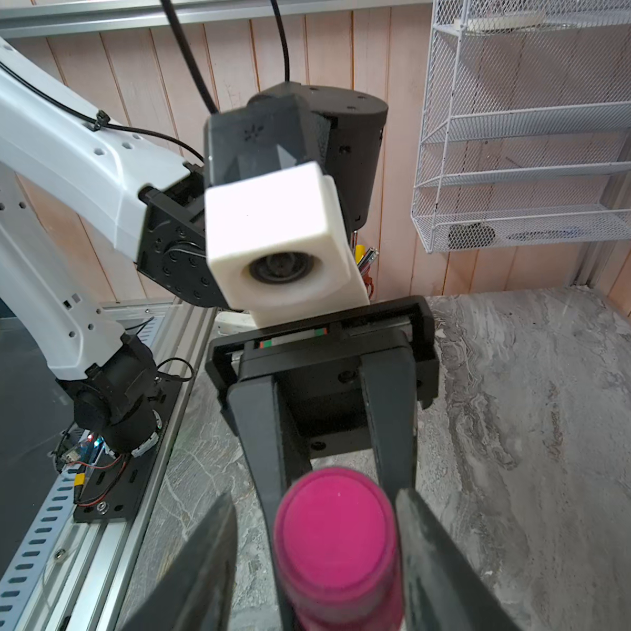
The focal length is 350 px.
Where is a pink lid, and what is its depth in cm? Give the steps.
Location: (334, 524)
Opposite edges: (274, 553), (398, 546)
Size in the image = √((398 − 274)² + (553 − 546)²) = 124 px
True size ≈ 3.0 cm
Distance from the camera = focal length × true size ÷ size in the image = 350 × 3.0 ÷ 124 = 8.5 cm
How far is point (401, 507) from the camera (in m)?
0.09
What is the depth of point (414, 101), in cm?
55.4
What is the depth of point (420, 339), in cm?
15.6
